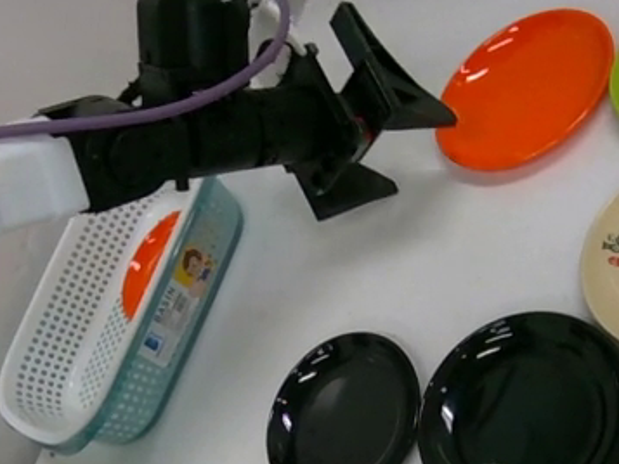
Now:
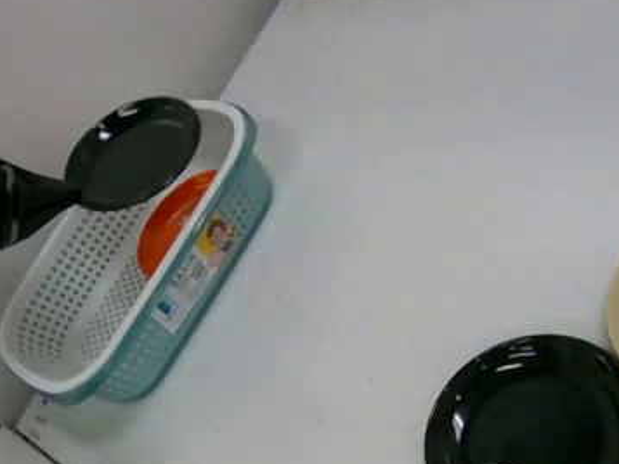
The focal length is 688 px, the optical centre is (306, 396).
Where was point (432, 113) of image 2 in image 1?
hidden
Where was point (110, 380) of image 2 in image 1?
[108, 422]
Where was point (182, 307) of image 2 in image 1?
[170, 341]
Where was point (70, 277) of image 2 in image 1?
[60, 329]
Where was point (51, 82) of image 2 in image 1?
hidden
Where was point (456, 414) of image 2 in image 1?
[445, 406]
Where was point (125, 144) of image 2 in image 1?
hidden
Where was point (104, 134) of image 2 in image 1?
hidden
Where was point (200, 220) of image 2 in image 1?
[173, 253]
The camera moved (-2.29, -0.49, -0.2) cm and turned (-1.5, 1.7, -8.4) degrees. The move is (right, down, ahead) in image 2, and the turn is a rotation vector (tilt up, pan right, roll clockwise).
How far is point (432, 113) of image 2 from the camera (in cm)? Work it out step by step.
Match in image 1: hidden, so can't triangulate
Depth by eye ≈ 66.3 cm
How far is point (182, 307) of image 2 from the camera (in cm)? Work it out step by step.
Match in image 1: (170, 341)
Lens distortion: small
Without the rotation = (170, 341) rotated by (1.5, -1.7, 8.4) degrees = (159, 302)
Shift in x = 159 − 182 = -23 px
Pixels from centre = 159 − 306 = -147 px
Depth = (focal length × move right − pixels from centre × move ahead) ÷ shift = (688 × (-2.29) − (-147) × (-0.2)) ÷ (-23) = (-1575.52 − 29.4) ÷ (-23) = -1604.92 ÷ (-23) = 69.8 cm
